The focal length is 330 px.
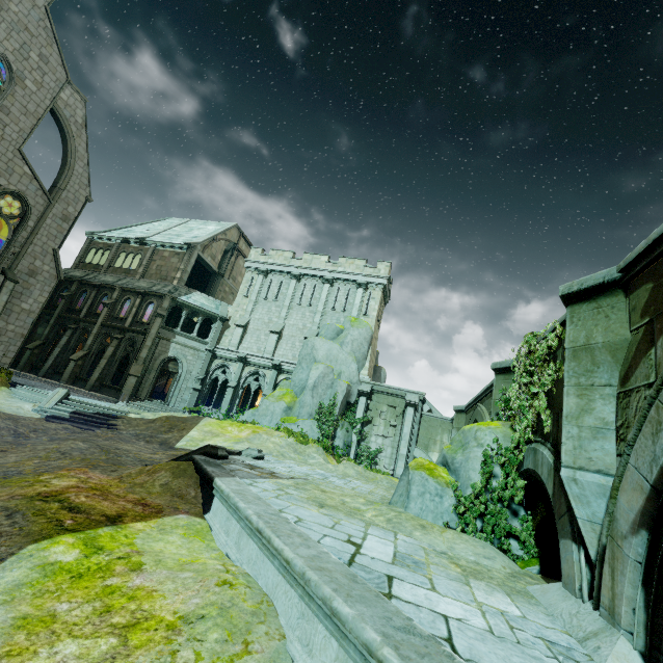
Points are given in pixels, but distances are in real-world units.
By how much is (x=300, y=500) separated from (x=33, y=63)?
31.1 meters

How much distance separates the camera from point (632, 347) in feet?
15.1

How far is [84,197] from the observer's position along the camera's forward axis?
25503 mm

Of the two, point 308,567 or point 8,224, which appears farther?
point 8,224

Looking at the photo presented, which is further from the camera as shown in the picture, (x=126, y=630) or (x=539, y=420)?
(x=539, y=420)

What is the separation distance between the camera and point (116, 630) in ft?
11.8

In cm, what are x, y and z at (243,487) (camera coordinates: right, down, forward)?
(-191, 338, 719)

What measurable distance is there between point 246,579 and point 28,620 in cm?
238

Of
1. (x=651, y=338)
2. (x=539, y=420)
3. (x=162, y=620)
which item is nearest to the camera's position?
(x=162, y=620)

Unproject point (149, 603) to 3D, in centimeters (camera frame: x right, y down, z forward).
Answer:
(-221, 329, 402)

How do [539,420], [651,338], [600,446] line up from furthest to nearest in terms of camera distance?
[539,420] > [600,446] > [651,338]

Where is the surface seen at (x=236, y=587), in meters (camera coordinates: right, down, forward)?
(-1.25, 3.36, 4.36)

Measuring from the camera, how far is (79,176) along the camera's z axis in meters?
24.9

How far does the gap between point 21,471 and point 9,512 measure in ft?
11.9

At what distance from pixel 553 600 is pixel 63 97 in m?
34.9

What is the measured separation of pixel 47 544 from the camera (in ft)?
16.2

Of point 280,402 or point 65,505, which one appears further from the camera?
point 280,402

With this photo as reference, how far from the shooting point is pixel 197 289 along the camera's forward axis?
49005 mm

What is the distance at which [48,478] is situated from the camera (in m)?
7.80

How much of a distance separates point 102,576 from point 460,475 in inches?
297

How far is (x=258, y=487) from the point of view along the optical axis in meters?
7.77

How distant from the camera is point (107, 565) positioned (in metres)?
4.67

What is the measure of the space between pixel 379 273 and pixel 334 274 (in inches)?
161
